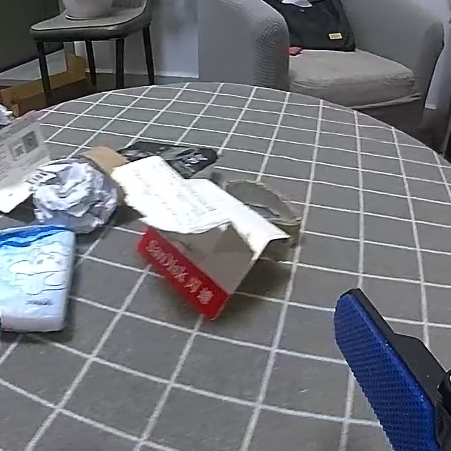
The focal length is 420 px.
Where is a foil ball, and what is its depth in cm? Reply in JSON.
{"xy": [76, 194], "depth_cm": 25.2}
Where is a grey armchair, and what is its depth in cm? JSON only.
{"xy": [349, 72], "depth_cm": 104.8}
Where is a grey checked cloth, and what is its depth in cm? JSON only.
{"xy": [370, 234], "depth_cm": 25.2}
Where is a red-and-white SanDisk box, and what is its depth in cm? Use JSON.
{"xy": [200, 248], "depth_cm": 22.2}
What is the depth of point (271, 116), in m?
0.42
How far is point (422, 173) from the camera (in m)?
0.31
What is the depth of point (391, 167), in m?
0.32
